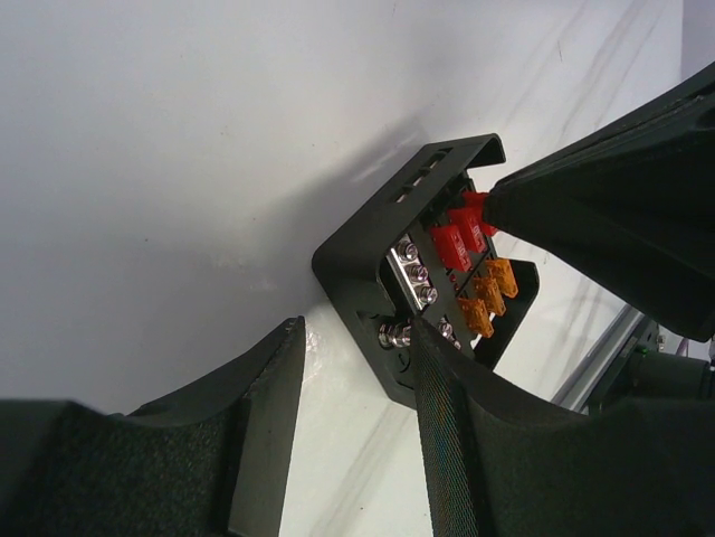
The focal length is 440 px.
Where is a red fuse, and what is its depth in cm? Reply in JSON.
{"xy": [448, 239], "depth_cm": 16.0}
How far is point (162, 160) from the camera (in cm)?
11.9
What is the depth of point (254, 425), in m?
0.08
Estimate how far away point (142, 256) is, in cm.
11.8
